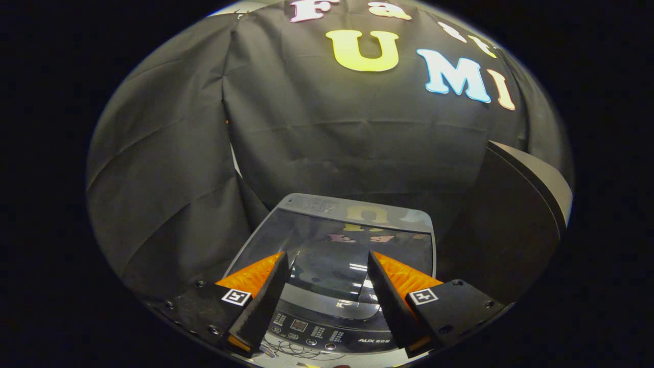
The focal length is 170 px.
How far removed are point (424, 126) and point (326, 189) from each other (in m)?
0.573

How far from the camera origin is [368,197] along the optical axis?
816 mm

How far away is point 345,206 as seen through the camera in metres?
0.384

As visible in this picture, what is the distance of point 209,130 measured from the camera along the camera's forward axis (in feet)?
1.550

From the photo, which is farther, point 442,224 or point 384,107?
point 442,224

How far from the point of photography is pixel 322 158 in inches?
28.09

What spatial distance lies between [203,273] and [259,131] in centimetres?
76.2

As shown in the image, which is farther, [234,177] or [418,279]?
[234,177]

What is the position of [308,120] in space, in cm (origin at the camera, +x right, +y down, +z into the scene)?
(-9.6, -33.3, 62.9)

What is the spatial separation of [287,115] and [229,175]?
0.370 metres

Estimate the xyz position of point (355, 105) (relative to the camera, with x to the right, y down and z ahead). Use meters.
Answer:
(0.101, -0.411, 0.610)

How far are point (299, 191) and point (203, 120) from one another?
0.559 meters

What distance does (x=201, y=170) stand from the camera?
1.593 ft

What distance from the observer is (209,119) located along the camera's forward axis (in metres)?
0.456

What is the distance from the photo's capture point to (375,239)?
317mm

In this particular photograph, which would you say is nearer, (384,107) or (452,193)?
(384,107)

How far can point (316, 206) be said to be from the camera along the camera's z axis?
39.4 cm

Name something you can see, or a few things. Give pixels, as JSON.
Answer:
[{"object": "washing machine", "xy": [332, 266]}]
